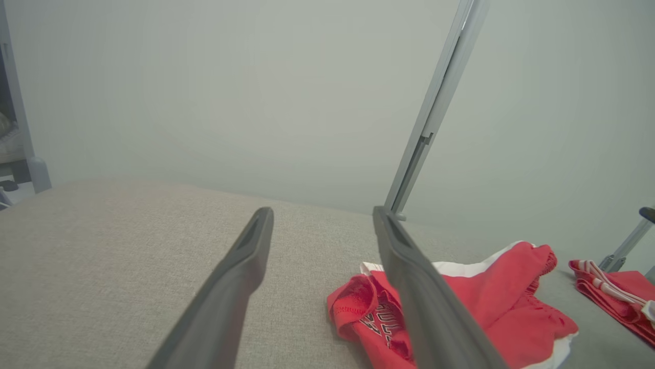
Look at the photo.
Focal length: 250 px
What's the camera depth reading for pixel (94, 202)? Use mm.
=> 327
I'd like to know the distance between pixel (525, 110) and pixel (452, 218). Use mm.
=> 370
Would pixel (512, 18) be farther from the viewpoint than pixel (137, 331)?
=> Yes
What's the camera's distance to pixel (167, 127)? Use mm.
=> 608
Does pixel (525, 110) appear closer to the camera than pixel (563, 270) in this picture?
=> No
